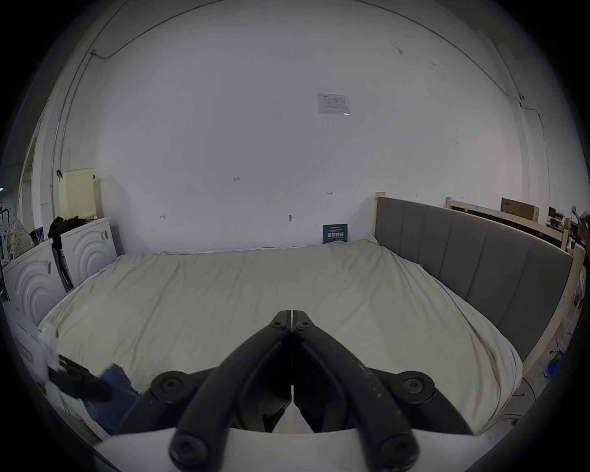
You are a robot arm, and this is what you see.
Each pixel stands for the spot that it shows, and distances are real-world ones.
The distance separating pixel (439, 243) and pixel (202, 212) is roughly one hundred thirty-five centimetres.
From the look of it, pixel (145, 209) is one hundred five centimetres from the camera.
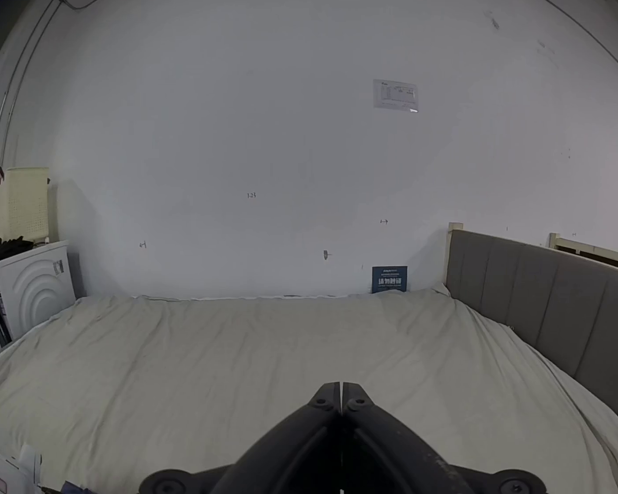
The distance separating pixel (505, 444) and pixel (311, 161) is roughly one hundred eighteen centimetres.
From the look of it, pixel (429, 379) is forty-six centimetres from the camera.
